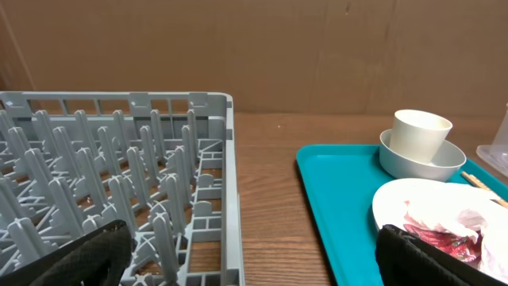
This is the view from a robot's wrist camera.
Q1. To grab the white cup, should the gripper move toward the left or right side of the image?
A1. right

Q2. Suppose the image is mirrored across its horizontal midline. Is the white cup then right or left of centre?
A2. right

